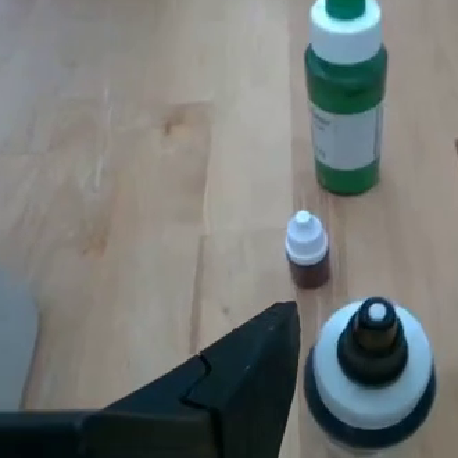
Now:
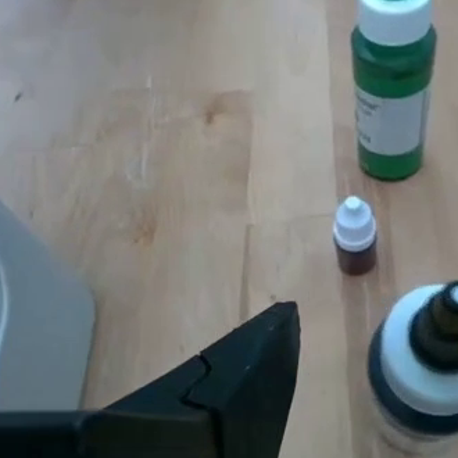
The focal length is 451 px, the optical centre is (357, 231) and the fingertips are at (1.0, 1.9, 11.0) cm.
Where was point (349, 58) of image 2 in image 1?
[303, 74]
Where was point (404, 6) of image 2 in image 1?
[354, 26]
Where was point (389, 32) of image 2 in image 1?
[340, 51]
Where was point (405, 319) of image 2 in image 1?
[334, 336]
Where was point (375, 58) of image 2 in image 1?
[328, 76]
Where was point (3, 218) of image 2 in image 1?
out of view
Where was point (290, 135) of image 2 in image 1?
[249, 147]
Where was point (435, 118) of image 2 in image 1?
[389, 134]
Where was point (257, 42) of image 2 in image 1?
[219, 53]
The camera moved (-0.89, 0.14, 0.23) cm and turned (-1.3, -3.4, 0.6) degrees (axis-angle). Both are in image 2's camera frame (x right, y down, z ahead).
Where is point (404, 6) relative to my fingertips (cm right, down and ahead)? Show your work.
Same point in image 1: (354, 26)
Lens distortion: small
Corrected for the turn = (354, 26) rotated by (1.3, 3.4, -0.6) degrees = (379, 13)
Disparity in x = 379 - 404 = -25 px
Pixels from centre = 379 - 357 = 22 px
Depth = (focal length · move right - pixels from centre · move ahead) / disparity = (451 · (-0.89) - 22 · 0.23) / (-25) = (-401.39 - 5.06) / (-25) = -406.45 / (-25) = 16.3 cm
Right of the camera = (x - centre x) · depth / focal length = (404 - 357) · 16.3 / 451 = 1.7 cm
Down from the camera = (y - centre y) · depth / focal length = (6 - 231) · 16.3 / 451 = -8.1 cm
Offset = (right, down, depth) - fingertips = (1.7, -8.1, 16.3) - (1.0, 1.9, 11.0) = (0.7, -10.0, 5.3) cm
Between the fingers? no
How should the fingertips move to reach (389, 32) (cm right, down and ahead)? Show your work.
Same point in image 1: (340, 51)
Lens distortion: small
Corrected for the turn = (340, 51) rotated by (1.3, 3.4, -0.6) degrees = (365, 39)
Disparity in x = 365 - 389 = -24 px
Pixels from centre = 365 - 357 = 8 px
Depth = (focal length · move right - pixels from centre · move ahead) / disparity = (451 · (-0.89) - 8 · 0.23) / (-24) = (-401.39 - 1.84) / (-24) = -403.23 / (-24) = 16.8 cm
Right of the camera = (x - centre x) · depth / focal length = (389 - 357) · 16.8 / 451 = 1.2 cm
Down from the camera = (y - centre y) · depth / focal length = (32 - 231) · 16.8 / 451 = -7.4 cm
Offset = (right, down, depth) - fingertips = (1.2, -7.4, 16.8) - (1.0, 1.9, 11.0) = (0.2, -9.3, 5.8) cm
Between the fingers? no
